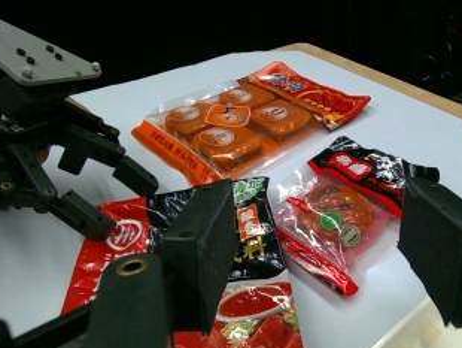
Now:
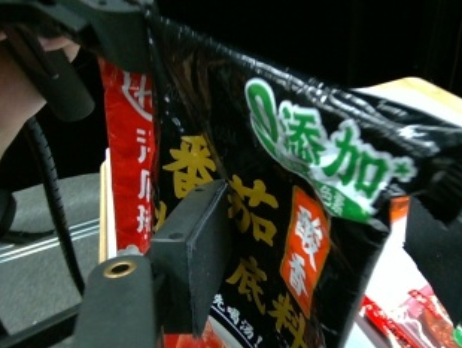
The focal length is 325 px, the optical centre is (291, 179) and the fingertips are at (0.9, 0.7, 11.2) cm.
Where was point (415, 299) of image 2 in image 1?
[291, 203]
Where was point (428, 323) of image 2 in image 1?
[301, 218]
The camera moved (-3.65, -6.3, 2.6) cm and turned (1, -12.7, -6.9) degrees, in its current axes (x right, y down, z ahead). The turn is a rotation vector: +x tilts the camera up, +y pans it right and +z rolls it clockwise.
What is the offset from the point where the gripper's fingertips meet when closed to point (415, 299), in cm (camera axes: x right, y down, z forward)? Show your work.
Match in image 1: (291, 203)
Lens distortion: small
Without the rotation = (291, 203) rotated by (-1, 12.7, 6.9) degrees = (361, 214)
Shift in y = 214 - 299 = -85 px
Pixels from centre = 214 - 179 = 35 px
Depth = (focal length × move down - pixels from centre × move ahead) / shift = (325 × (-6.3) - 35 × 2.6) / (-85) = (-2047.5 - 91) / (-85) = -2138.5 / (-85) = 25.2 cm
Right of the camera = (x - centre x) × depth / focal length = (415 - 291) × 25.2 / 325 = 9.6 cm
Down from the camera = (y - centre y) × depth / focal length = (299 - 179) × 25.2 / 325 = 9.3 cm
From the fingertips = (right, down, depth) - fingertips = (9.6, 9.3, 25.2) - (0.9, 0.7, 11.2) = (8.7, 8.6, 14.0) cm
If I closed now, would that point be between the fingertips? no
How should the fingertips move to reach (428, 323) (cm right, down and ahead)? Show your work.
Match in image 1: (301, 218)
Lens distortion: small
Without the rotation = (301, 218) rotated by (-1, 12.7, 6.9) degrees = (369, 230)
Shift in y = 230 - 323 = -93 px
Pixels from centre = 230 - 179 = 51 px
Depth = (focal length × move down - pixels from centre × move ahead) / shift = (325 × (-6.3) - 51 × 2.6) / (-93) = (-2047.5 - 132.6) / (-93) = -2180.1 / (-93) = 23.4 cm
Right of the camera = (x - centre x) × depth / focal length = (428 - 291) × 23.4 / 325 = 9.9 cm
Down from the camera = (y - centre y) × depth / focal length = (323 - 179) × 23.4 / 325 = 10.4 cm
From the fingertips = (right, down, depth) - fingertips = (9.9, 10.4, 23.4) - (0.9, 0.7, 11.2) = (9.0, 9.7, 12.2) cm
If I closed now, would that point be between the fingertips? no
